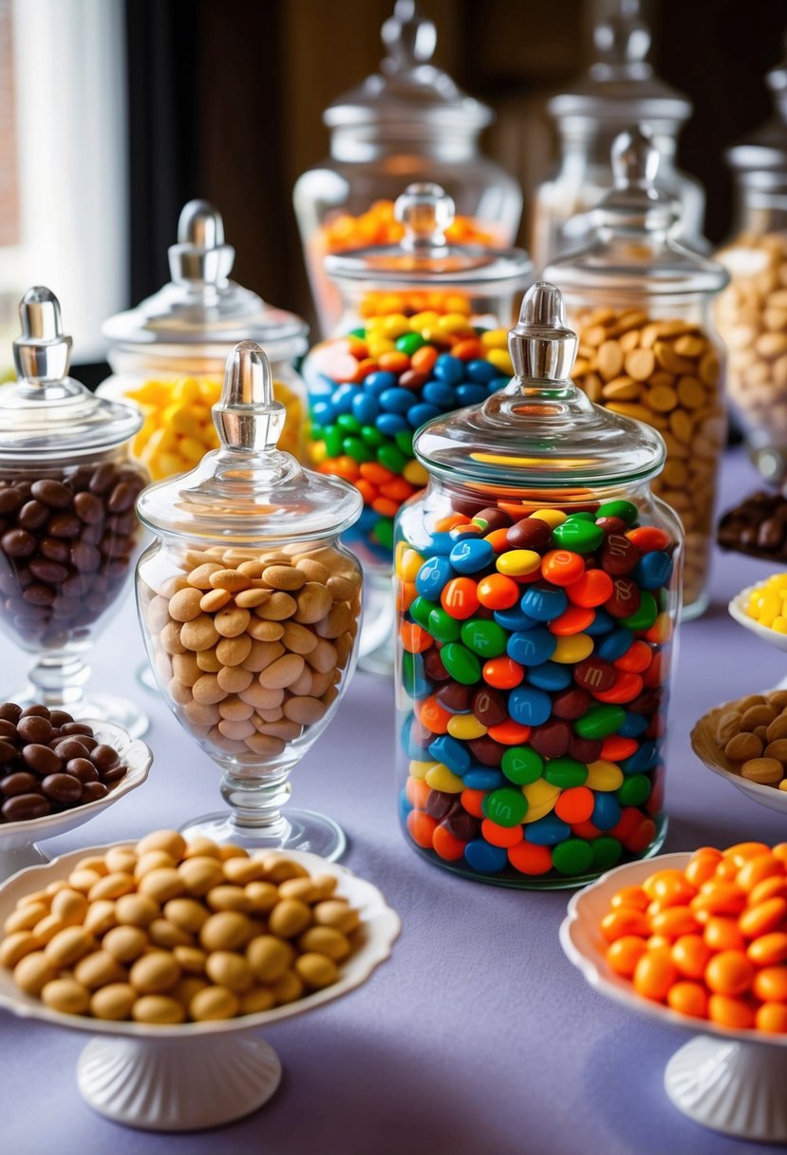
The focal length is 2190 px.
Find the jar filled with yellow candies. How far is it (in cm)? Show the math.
Location: (197, 349)
Endpoints: (170, 476), (218, 213)
Apparent span = sqrt((218 - 170)^2 + (476 - 213)^2) = 267 px
Actual span: about 12.5 cm
Distance from the camera = focal length * actual span / apparent span = 2190 * 12.5 / 267 = 102.5 cm
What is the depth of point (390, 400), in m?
0.97
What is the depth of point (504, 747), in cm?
82.1
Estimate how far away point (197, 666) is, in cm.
81.3
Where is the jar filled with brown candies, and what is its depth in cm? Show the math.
Location: (252, 611)
Endpoints: (241, 344), (266, 846)
Apparent span = sqrt((266 - 241)^2 + (846 - 344)^2) = 503 px
Actual span: about 18.9 cm
Distance from the camera = focal length * actual span / apparent span = 2190 * 18.9 / 503 = 82.3 cm
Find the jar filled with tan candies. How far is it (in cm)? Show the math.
Location: (652, 341)
Endpoints: (617, 140), (704, 608)
Apparent span = sqrt((704 - 617)^2 + (608 - 140)^2) = 476 px
Actual span: about 22.7 cm
Distance from the camera = focal length * actual span / apparent span = 2190 * 22.7 / 476 = 104.4 cm
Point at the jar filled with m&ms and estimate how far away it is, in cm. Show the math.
Location: (534, 630)
Endpoints: (530, 883), (544, 283)
Apparent span = sqrt((544 - 530)^2 + (883 - 283)^2) = 600 px
Actual span: about 22.7 cm
Distance from the camera = focal length * actual span / apparent span = 2190 * 22.7 / 600 = 82.9 cm
